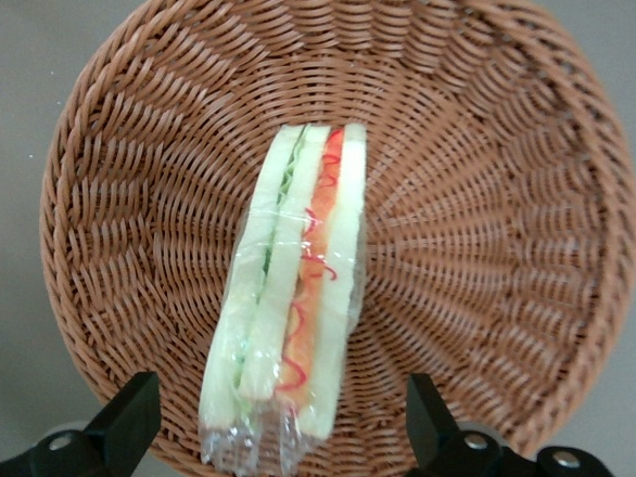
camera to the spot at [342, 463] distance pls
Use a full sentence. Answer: The distance between the lens and the spot at [342, 463] is 246 millimetres.
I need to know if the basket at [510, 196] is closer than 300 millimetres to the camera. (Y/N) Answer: Y.
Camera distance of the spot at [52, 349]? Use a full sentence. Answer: The camera sees the spot at [52, 349] at a depth of 286 millimetres.
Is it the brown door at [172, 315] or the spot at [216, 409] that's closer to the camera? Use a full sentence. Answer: This image doesn't seem to have a brown door in it.
